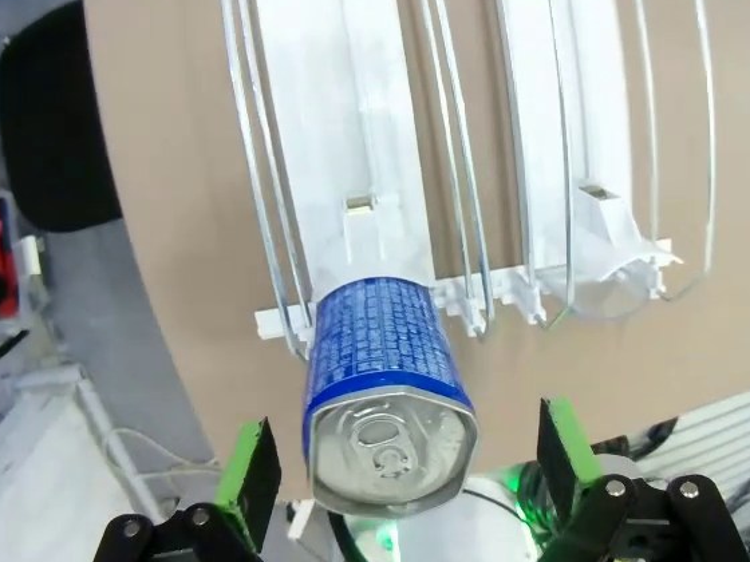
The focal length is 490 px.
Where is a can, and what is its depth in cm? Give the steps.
Location: (390, 427)
Opposite edges: (306, 397), (468, 397)
Apparent size = 468 - 306 = 162 px
Real size ~ 4.5 cm
Distance from the camera = focal length * real size / apparent size = 490 * 4.5 / 162 = 13.6 cm
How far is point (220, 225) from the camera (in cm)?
24.6
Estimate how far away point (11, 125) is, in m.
0.640
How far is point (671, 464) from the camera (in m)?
0.533
